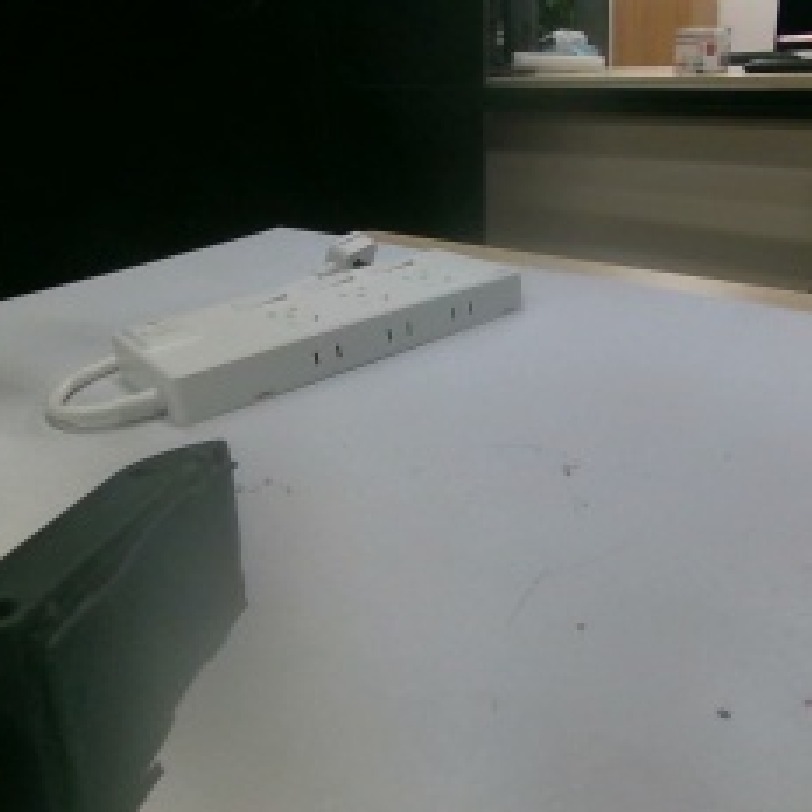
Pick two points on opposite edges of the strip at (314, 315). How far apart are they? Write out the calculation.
True span ≈ 24.9 cm
Edges: (45, 410), (474, 259)
Span in the image = √((474 - 45)² + (410 - 259)²) = 455 px
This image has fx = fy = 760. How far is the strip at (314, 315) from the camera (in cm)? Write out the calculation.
Depth = focal length × true span / span in the image = 760 × 24.9 / 455 = 41.6 cm
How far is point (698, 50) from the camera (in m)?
1.58
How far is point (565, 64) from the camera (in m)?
1.85
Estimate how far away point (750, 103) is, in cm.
147.2
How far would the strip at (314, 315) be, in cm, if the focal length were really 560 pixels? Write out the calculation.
Depth = focal length × true span / span in the image = 560 × 24.9 / 455 = 30.6 cm
